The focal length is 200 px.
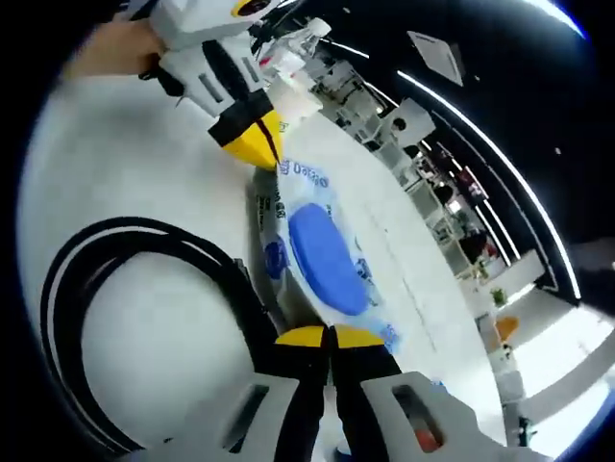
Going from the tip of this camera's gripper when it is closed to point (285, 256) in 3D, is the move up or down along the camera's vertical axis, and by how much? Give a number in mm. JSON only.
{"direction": "up", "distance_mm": 41}

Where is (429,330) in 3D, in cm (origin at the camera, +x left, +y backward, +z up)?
(-17.0, -28.4, -16.0)

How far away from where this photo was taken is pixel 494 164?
3442mm

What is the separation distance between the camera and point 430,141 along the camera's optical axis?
442.6 cm

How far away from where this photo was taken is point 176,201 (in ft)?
0.378

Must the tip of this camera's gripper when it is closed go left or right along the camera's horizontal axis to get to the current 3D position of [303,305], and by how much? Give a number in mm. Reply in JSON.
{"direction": "left", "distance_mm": 26}

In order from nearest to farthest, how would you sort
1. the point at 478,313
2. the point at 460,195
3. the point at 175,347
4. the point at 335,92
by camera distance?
the point at 175,347
the point at 478,313
the point at 460,195
the point at 335,92

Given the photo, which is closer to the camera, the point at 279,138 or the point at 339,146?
the point at 279,138

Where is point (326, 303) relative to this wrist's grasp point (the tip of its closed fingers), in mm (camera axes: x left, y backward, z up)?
(12, -17, 4)

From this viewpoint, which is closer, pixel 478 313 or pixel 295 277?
pixel 295 277

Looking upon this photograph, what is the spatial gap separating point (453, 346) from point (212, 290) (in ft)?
1.489

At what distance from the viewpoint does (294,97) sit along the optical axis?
0.184 meters

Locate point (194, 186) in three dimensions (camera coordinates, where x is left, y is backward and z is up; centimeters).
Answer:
(10.5, -13.4, 3.8)

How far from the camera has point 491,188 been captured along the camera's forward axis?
3.892 meters

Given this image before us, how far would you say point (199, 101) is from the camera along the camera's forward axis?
0.090m

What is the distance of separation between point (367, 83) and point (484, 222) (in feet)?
15.686

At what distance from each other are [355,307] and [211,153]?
0.644ft

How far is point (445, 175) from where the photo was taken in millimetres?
2970

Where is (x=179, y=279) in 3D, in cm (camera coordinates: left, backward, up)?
(8.5, -9.3, -2.6)

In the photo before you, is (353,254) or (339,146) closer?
(353,254)

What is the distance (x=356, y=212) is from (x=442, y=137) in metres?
5.516

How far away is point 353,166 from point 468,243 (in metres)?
2.278

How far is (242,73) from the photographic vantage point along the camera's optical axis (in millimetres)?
113

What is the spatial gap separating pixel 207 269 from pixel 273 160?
105 millimetres

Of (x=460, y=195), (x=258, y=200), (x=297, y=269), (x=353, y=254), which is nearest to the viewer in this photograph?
(x=297, y=269)

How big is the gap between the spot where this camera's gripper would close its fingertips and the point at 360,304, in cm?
4.7

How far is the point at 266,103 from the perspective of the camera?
143 millimetres
